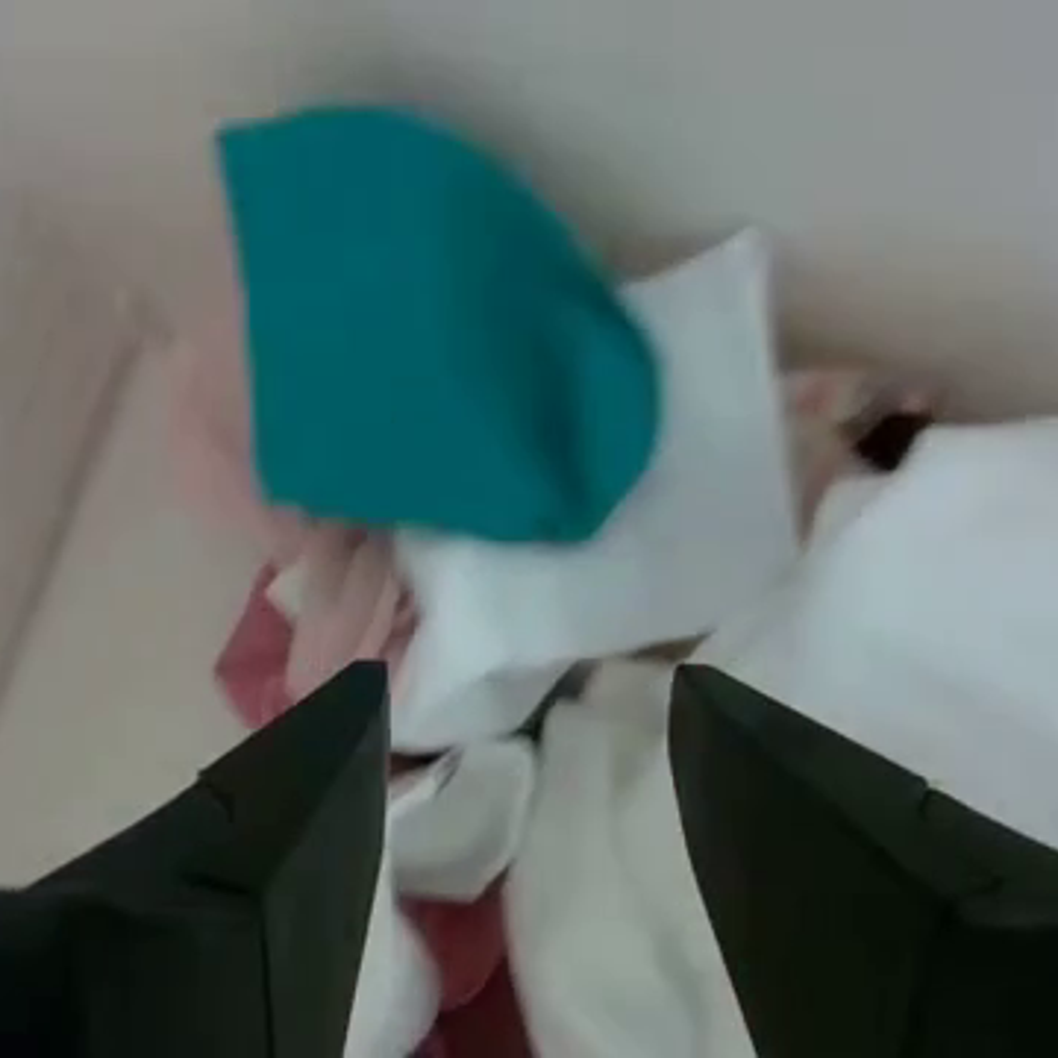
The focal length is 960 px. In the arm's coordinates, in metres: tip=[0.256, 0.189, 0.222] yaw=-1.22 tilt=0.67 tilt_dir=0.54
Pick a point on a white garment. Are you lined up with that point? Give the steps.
White garment: pixel (1041, 630)
Where the gripper would land if it went straight down: (566, 769)
Error right in the picture ≈ 0.091 m
Error up in the picture ≈ 0.022 m
Picture right, in the arm's axes = (cos(yaw), sin(yaw)) = (cos(-1.22), sin(-1.22)) = (0.344, -0.939)
Picture up, in the arm's axes = (-sin(yaw), cos(yaw)) = (0.939, 0.344)
Move = error right * picture right + error up * picture up = 0.091 * (0.344, -0.939) + 0.022 * (0.939, 0.344) = (0.052, -0.078) m
New position = tip + move = (0.256, 0.189) + (0.052, -0.078) = (0.308, 0.111) m
Length of the move = sqrt(0.052^2 + (-0.078)^2) = 0.094 m
Lined up (within 0.02 m)? 0.094 >= 0.02, so no
